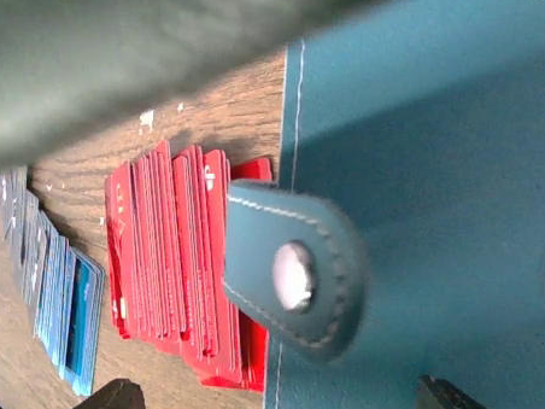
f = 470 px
- distance from camera to the surface at <447, 343>?
a) 4.6 cm b) 8.7 cm
- b)
- Give the depth of the surface at <181, 186> relative to the camera.
a) 20.5 cm b) 36.6 cm c) 6.5 cm d) 11.5 cm
- a)
- For this image, determine the depth of the surface at <328, 377>.
a) 9.8 cm b) 17.2 cm
- a)
- When you look at this picture and think about how far things are from the camera, which would you say is nearer, the surface at <321, 101> or the surface at <182, 357>?
a) the surface at <182, 357> b) the surface at <321, 101>
- b)
- If I'm looking through this camera, how far away is the surface at <220, 136>?
a) 85.0 cm b) 20.4 cm c) 173.8 cm d) 41.6 cm
- b)
- What depth would a depth sensor at the camera report for the surface at <173, 244>?
a) 84.5 cm b) 20.8 cm c) 41.9 cm d) 170.4 cm
- b)
